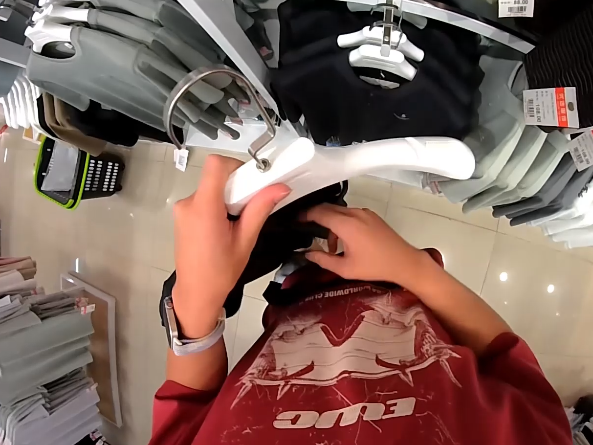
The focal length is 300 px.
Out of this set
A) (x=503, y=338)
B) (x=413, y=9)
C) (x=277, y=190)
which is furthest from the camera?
(x=413, y=9)

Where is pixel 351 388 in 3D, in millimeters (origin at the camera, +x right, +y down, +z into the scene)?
(48, 139, 223)

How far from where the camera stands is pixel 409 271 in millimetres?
314

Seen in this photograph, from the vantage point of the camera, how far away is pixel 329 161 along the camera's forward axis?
242 millimetres

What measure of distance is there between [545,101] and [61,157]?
211.5 cm

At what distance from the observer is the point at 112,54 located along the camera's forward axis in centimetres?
37.1

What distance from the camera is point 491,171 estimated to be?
542mm

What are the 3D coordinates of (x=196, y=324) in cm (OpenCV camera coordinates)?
(-9.0, 9.1, 24.7)

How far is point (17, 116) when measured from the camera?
81.3cm

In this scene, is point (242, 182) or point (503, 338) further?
point (503, 338)

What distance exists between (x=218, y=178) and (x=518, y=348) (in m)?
0.38

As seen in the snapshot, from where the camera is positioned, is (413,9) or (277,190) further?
(413,9)

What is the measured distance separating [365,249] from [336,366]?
0.427 ft

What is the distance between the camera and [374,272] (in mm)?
323

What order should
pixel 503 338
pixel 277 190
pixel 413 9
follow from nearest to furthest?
1. pixel 277 190
2. pixel 503 338
3. pixel 413 9

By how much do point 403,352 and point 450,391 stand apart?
69 mm

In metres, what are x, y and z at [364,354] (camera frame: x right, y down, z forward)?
(0.065, 0.124, 0.258)

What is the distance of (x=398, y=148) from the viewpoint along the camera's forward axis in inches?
10.58

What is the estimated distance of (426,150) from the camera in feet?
0.92

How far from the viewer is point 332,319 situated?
12.49 inches

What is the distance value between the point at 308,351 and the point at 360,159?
0.629 feet

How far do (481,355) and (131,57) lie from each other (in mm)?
652
